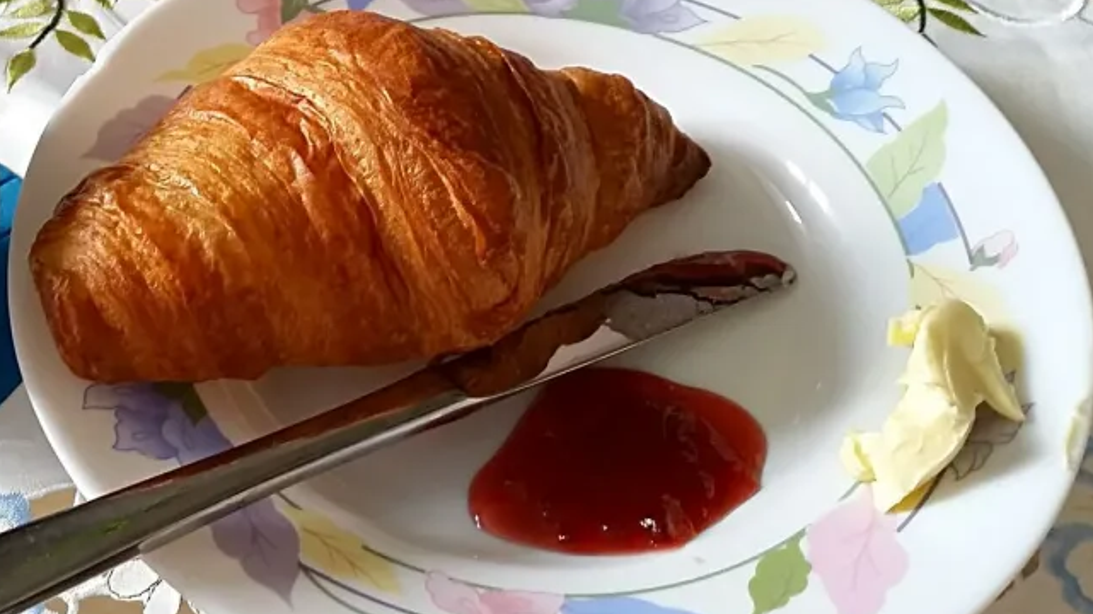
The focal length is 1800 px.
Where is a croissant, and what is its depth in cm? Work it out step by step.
Location: (346, 207)
Edges: (40, 289), (674, 125)
Size in pixels = √((674 − 40)² + (289 − 125)²) = 655 px
Real size ≈ 13.7 cm
Distance from the camera = focal length × real size / size in pixels = 1800 × 13.7 / 655 = 37.6 cm
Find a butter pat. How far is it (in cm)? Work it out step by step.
Location: (931, 401)
Edges: (875, 503), (979, 314)
Size in pixels = √((979 − 875)² + (503 − 314)²) = 216 px
Real size ≈ 4.3 cm
Distance from the camera = focal length × real size / size in pixels = 1800 × 4.3 / 216 = 35.8 cm
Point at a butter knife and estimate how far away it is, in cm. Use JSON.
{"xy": [316, 442], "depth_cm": 36.2}
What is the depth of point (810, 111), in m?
0.426
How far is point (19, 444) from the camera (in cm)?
39.1
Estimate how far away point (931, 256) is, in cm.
39.5
